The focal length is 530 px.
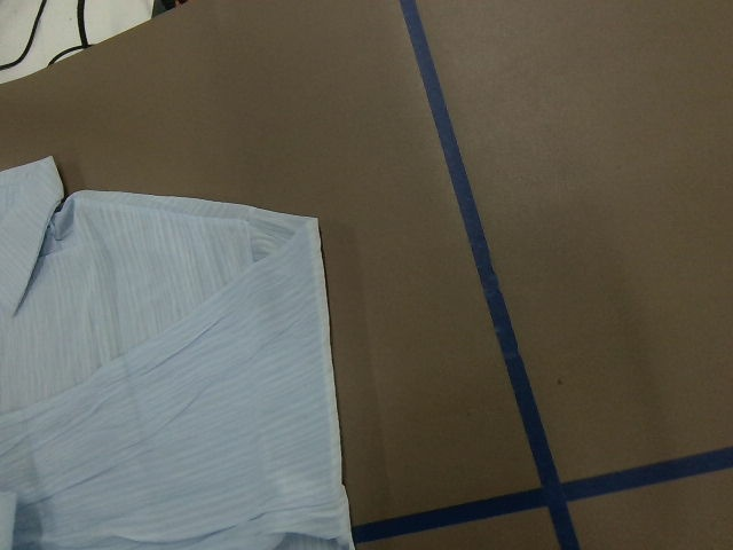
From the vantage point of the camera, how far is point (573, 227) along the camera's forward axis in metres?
0.31

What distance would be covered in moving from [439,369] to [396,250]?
79 millimetres

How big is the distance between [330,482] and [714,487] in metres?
0.20

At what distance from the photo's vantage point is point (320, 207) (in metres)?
0.36

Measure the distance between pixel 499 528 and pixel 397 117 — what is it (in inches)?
10.22

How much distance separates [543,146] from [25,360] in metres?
0.40

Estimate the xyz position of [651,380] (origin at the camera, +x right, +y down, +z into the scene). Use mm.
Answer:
(155, 59, 289)

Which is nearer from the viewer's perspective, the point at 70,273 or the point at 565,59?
the point at 565,59

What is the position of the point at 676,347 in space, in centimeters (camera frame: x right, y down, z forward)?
(16.8, 4.1, 28.9)

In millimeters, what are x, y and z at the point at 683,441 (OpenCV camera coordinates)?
(167, 89, 280)

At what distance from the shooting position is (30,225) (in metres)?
0.40

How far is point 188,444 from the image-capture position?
348 mm

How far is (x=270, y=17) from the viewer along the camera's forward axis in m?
0.40

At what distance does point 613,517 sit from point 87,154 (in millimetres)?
438

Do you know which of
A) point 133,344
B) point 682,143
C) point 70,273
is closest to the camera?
point 682,143

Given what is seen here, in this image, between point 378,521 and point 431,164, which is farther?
point 431,164

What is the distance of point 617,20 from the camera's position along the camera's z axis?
32.9cm

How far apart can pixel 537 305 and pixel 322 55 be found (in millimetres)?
229

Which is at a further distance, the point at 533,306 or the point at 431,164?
the point at 431,164

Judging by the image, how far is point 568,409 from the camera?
11.68 inches

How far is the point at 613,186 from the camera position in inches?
12.30

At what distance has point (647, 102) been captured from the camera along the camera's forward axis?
0.32 m

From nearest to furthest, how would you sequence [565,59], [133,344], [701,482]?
[701,482], [565,59], [133,344]
